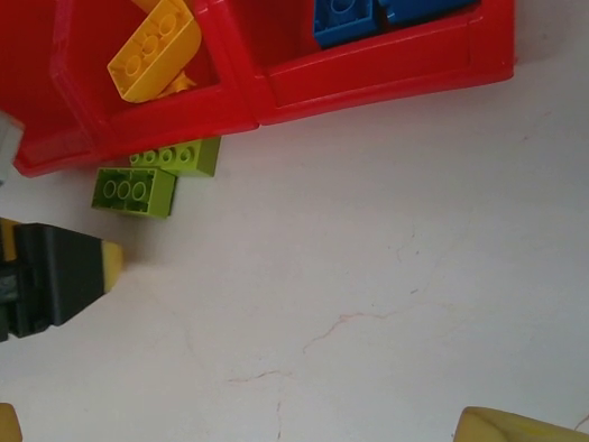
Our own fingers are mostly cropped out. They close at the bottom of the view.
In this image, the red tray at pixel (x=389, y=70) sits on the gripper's right.
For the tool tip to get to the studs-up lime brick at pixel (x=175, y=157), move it 4 cm to the left, 1 cm up and 22 cm forward.
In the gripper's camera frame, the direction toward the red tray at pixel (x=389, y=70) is up.
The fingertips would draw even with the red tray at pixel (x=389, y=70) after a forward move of 15 cm.
